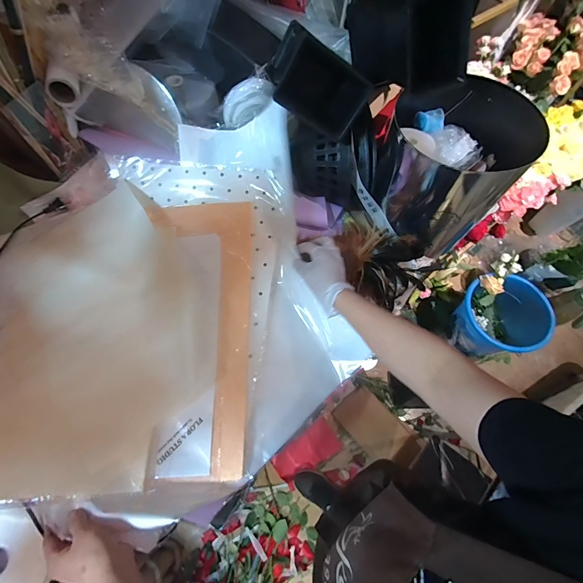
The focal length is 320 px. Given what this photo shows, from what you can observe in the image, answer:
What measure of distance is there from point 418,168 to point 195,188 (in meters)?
0.45

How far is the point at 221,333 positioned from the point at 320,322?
0.613ft

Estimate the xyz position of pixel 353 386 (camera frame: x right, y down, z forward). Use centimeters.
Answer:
(26.1, 40.1, 134.7)

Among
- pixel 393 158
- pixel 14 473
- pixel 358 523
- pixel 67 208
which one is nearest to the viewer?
pixel 358 523

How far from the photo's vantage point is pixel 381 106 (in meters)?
0.77

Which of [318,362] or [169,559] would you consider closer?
[318,362]

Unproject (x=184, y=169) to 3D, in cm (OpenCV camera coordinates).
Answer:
(-22.4, -25.5, 66.9)

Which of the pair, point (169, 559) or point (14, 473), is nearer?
point (14, 473)

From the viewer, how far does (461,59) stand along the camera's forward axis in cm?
51.4

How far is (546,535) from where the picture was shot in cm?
20.4

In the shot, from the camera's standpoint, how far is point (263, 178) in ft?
2.14

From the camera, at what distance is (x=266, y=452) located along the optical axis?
0.53m

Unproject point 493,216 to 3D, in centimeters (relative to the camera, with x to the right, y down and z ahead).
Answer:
(69.5, -25.7, 110.5)

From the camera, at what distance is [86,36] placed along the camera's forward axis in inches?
21.90

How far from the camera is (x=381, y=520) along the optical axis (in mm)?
315

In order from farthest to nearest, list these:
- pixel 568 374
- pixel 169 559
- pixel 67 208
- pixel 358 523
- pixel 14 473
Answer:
pixel 568 374, pixel 169 559, pixel 67 208, pixel 14 473, pixel 358 523

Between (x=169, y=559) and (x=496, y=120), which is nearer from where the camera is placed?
(x=496, y=120)

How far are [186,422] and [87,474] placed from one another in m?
0.14

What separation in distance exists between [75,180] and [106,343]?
1.316 feet

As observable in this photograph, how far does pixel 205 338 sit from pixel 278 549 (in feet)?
3.28

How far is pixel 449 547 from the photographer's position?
240 millimetres

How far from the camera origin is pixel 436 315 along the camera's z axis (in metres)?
1.41

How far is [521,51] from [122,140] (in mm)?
1341
